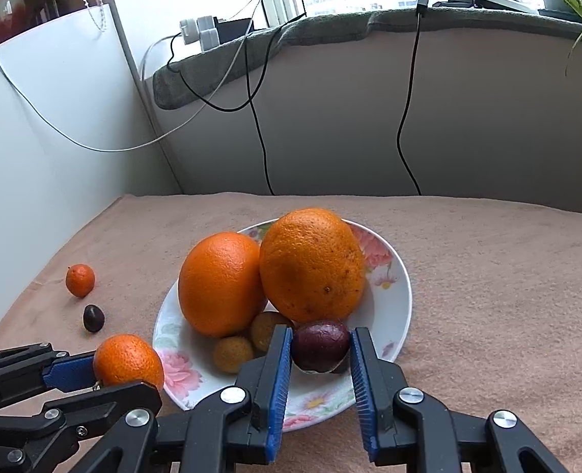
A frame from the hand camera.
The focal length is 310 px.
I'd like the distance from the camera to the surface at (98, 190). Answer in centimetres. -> 50.4 cm
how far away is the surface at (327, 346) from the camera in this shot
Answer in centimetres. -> 10.8 cm
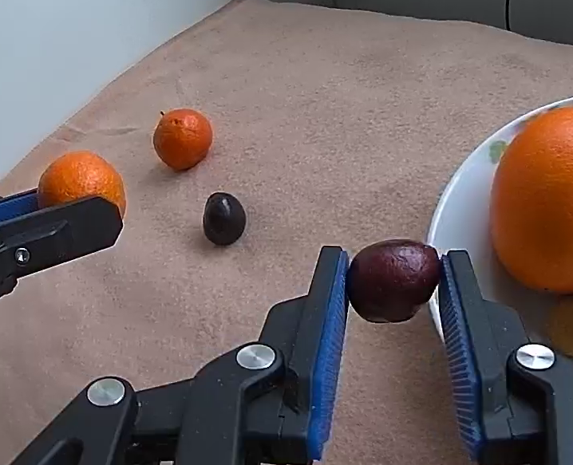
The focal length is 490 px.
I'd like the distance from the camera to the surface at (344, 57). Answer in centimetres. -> 35.5 cm
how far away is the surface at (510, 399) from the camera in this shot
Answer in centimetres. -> 7.4 cm
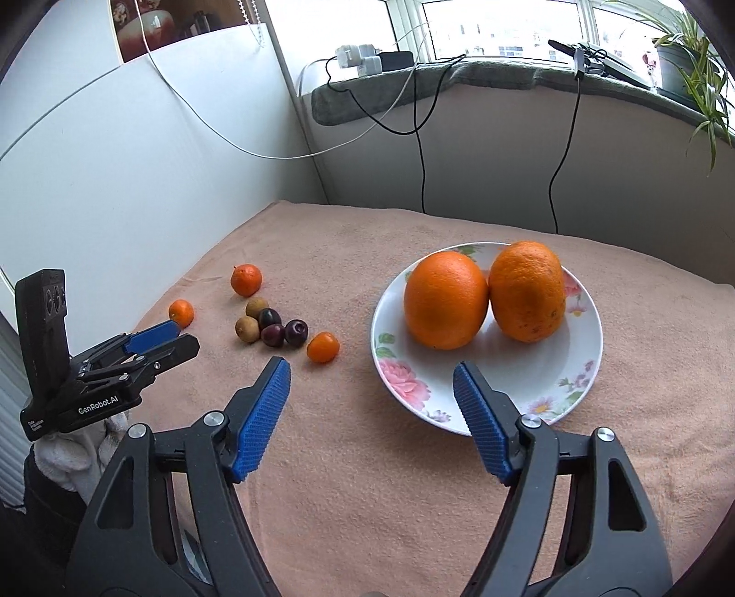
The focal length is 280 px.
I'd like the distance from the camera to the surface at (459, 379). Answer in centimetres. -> 10.4 cm
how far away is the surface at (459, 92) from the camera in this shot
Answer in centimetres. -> 33.2 cm
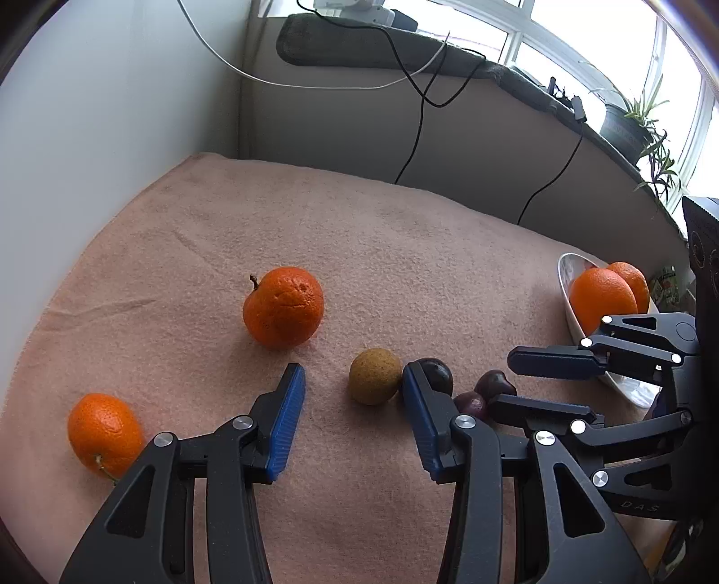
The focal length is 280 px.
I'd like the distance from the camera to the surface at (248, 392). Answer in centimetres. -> 11.7 cm
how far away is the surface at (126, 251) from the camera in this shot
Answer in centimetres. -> 14.8 cm
